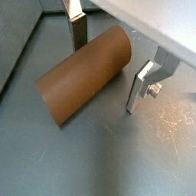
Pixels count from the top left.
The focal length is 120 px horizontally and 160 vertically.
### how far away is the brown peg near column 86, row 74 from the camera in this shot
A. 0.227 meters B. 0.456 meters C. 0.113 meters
C. 0.113 meters

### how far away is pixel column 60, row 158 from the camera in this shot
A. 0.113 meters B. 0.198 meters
A. 0.113 meters

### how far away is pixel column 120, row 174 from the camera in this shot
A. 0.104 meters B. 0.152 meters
A. 0.104 meters

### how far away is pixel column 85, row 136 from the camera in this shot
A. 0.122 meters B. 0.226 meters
A. 0.122 meters

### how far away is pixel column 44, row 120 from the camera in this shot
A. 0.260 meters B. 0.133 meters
B. 0.133 meters

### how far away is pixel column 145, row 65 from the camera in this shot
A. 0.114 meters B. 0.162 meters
A. 0.114 meters

